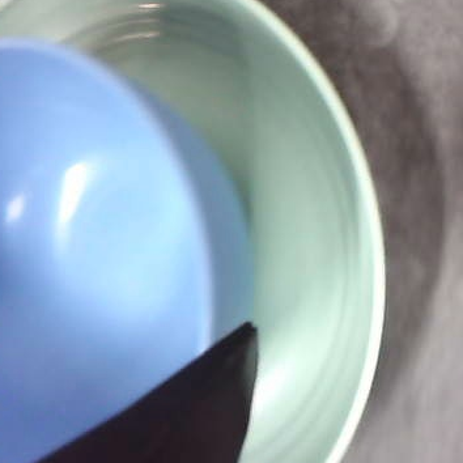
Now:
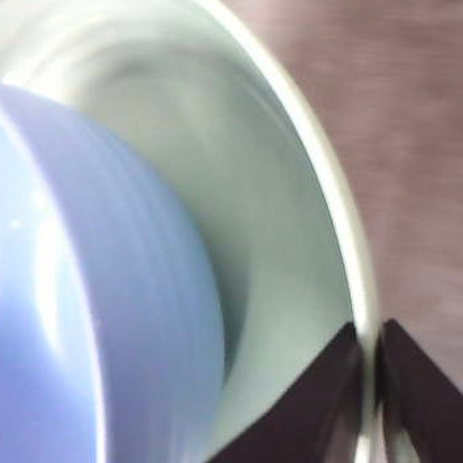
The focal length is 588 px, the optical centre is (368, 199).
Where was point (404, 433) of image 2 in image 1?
on the gripper
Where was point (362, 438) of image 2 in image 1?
moved
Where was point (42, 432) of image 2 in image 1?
out of view
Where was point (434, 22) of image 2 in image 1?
out of view
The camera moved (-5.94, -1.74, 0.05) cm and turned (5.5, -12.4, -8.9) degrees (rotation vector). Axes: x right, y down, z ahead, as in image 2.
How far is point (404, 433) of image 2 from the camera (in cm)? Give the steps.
Same point in image 1: it moves with the camera, so can't triangulate
Depth by eye ≈ 9.2 cm
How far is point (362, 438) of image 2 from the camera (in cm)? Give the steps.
Same point in image 1: it moved, so can't triangulate
Depth by eye ≈ 10.9 cm
